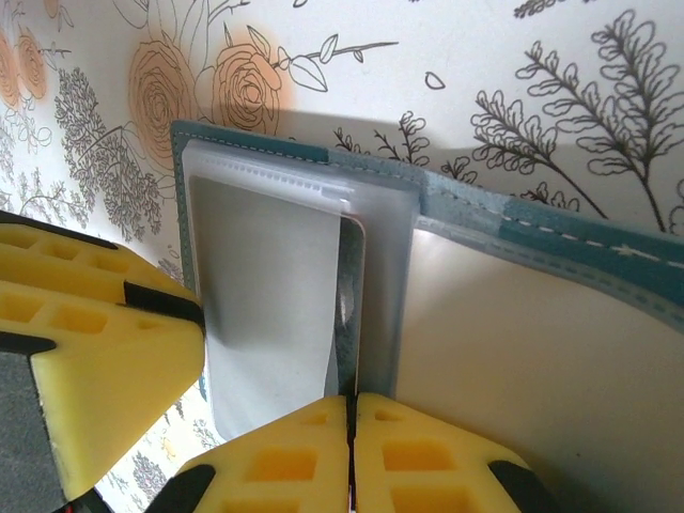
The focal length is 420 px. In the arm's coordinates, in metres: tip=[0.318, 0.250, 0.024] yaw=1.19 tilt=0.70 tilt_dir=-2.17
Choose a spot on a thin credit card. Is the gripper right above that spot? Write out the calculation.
Thin credit card: at (350, 298)
Going straight down, the gripper lands at: (375, 394)
Gap right in the image ~ -0.005 m
Gap up in the image ~ 0.025 m
Image right, in the arm's axes = (cos(yaw), sin(yaw)) = (cos(1.19), sin(1.19)) = (0.372, 0.928)
Image up, in the arm's axes = (-sin(yaw), cos(yaw)) = (-0.928, 0.372)
Move = gap right * image right + gap up * image up = -0.005 * (0.372, 0.928) + 0.025 * (-0.928, 0.372) = (-0.025, 0.005) m
Goal = tip + move = (0.318, 0.250) + (-0.025, 0.005) = (0.293, 0.255) m
Distance to move = sqrt((-0.025)**2 + 0.005**2) = 0.025 m
Lined up (within 0.02 m)? 0.025 >= 0.02, so no
